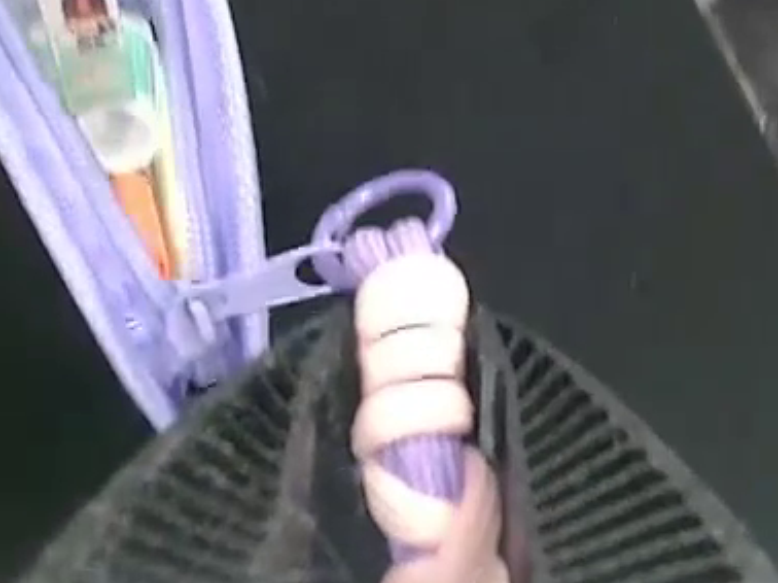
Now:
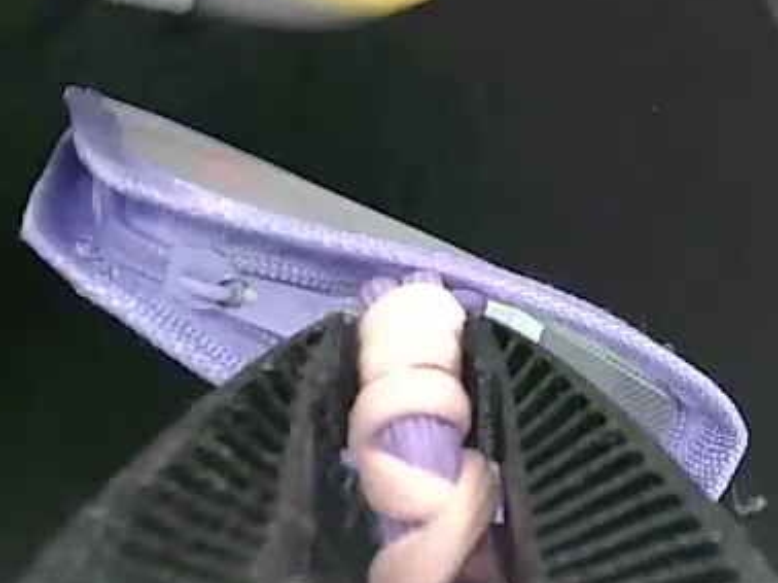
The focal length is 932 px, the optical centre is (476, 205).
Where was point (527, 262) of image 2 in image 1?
hidden
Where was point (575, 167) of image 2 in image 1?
[545, 319]
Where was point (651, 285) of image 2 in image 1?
hidden
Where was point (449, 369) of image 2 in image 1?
moved
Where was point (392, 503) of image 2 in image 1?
moved
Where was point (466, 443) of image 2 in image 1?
moved
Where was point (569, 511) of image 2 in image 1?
on the gripper
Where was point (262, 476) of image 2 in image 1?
on the gripper
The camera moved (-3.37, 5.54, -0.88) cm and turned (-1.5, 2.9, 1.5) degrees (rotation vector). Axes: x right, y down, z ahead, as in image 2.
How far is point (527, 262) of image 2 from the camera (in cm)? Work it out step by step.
Same point in image 1: hidden, so can't triangulate
Estimated depth ≈ 39.8 cm
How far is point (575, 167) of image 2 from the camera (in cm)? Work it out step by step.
Same point in image 1: (545, 319)
Lens distortion: small
With the camera's turn undone = (545, 319) rotated by (1.5, -2.9, -1.5) degrees = (500, 293)
Shift in y = 293 - 167 = 126 px
Pixels from centre = 293 - 205 = 88 px
Depth = (focal length · move down - pixels from centre · move ahead) / shift = (932 · 5.54 - 88 · (-0.88)) / 126 = (5163.28 - (-77.44)) / 126 = 5240.72 / 126 = 41.6 cm
